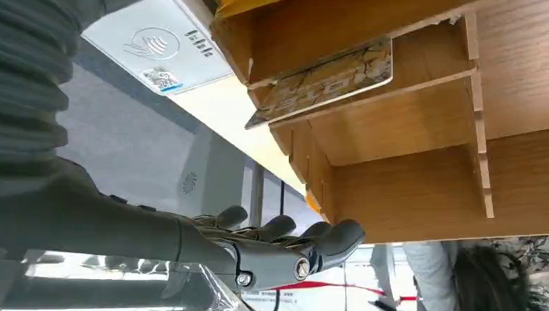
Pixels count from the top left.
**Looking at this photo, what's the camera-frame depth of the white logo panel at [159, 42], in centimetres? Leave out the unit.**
20.0

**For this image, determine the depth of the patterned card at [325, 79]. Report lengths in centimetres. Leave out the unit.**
11.8

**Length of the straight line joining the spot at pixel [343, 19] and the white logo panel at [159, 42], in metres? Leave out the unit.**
0.124

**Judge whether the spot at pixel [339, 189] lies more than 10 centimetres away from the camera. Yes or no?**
yes

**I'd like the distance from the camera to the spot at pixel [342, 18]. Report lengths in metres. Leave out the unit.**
0.139

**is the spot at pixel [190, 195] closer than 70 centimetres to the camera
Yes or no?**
no

